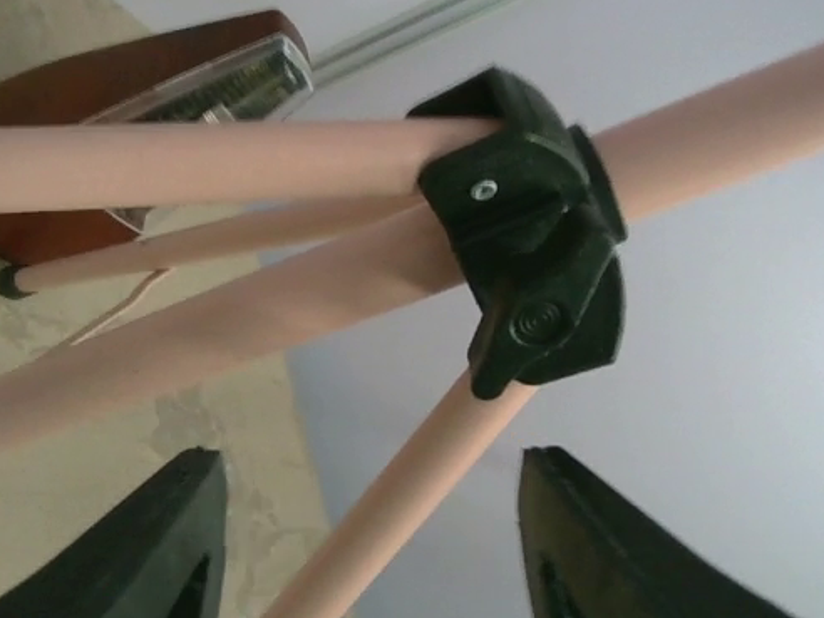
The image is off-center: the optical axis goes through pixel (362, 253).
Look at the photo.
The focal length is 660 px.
From the spot where the gripper fingertips meet, where is the black clamp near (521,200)? I want three numbers in cm, along the camera axes x right, y down, z forward.
(2.5, -4.3, 1.3)
Compute the offset of the brown metronome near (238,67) from the fingertips (where they meet when closed) in the camera frame, x right, y down, z forward, in cm.
(-6.5, -12.9, 24.1)
